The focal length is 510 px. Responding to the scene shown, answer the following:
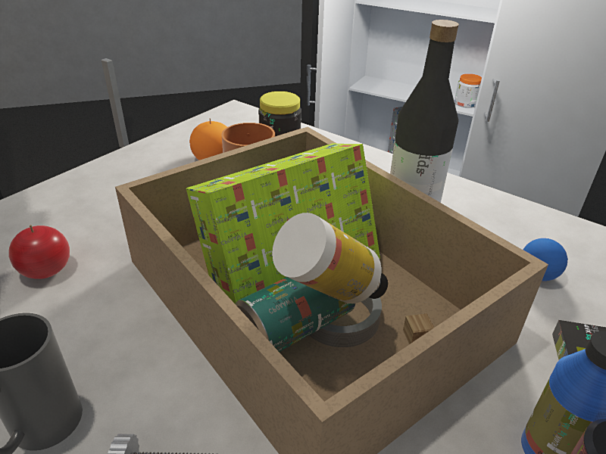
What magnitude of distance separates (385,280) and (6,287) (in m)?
0.478

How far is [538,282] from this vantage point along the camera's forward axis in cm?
53.0

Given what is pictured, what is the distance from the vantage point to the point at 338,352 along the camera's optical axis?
57.1 centimetres

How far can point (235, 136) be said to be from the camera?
800 millimetres

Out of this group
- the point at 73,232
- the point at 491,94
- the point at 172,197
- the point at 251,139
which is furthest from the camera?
the point at 491,94

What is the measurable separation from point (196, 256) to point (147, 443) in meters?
0.275

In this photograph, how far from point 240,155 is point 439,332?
1.259 ft

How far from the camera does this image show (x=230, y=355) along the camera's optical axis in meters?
0.488

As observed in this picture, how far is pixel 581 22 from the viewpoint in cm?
135.4

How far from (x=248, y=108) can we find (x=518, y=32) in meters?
0.785

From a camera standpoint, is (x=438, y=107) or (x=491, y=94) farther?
(x=491, y=94)

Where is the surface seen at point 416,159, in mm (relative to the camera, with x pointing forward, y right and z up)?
(648, 144, 86)

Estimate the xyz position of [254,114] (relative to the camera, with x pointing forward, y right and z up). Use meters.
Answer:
(1.095, -0.104, 0.242)

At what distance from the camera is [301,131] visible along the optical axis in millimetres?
760

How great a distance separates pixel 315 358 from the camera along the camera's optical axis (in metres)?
0.563

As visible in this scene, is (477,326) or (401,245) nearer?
(477,326)

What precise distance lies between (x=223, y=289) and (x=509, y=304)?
11.70 inches

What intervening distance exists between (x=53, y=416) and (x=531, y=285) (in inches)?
18.76

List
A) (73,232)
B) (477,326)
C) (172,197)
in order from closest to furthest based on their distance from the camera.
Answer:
(477,326) < (172,197) < (73,232)

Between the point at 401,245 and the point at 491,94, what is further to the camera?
the point at 491,94

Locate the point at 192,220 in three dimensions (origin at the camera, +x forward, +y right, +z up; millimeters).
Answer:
(707, -154, 9)

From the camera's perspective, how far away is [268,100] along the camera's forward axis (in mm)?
837

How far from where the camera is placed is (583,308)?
0.641 m
